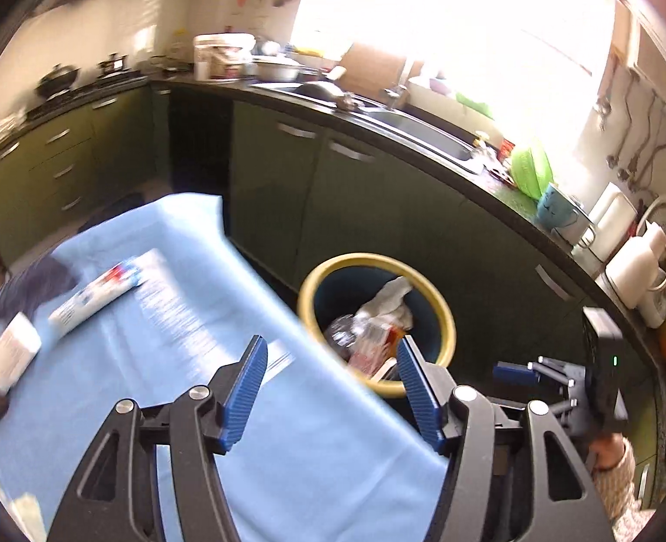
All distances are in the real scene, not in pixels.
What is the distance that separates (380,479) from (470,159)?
829mm

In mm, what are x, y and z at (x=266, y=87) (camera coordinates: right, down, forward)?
(-236, -653, 764)

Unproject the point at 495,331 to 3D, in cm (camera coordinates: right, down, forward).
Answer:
(45.8, 16.9, 63.9)

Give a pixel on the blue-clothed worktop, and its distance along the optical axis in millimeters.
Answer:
[290, 447], 178 millimeters

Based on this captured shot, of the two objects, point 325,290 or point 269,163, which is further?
point 269,163

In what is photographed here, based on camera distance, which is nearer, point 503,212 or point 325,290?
point 325,290

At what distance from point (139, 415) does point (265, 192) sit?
3.030 feet

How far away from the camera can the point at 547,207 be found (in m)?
0.460

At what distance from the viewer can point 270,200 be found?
2.984 ft

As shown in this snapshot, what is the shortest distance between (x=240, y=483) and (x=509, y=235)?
63.2 cm

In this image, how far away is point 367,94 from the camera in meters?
0.942

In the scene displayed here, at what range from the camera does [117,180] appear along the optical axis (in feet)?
3.887

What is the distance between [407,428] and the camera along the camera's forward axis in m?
0.210

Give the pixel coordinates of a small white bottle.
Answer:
[13,356]

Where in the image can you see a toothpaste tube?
[95,295]

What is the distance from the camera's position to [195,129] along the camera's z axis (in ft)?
3.127

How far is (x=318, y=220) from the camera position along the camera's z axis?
0.825 meters

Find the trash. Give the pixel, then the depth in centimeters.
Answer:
(368, 334), 37.8 centimeters

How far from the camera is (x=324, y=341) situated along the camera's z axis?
313 millimetres

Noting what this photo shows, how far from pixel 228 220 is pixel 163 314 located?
1013 millimetres

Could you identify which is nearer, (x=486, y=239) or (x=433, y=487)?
(x=433, y=487)
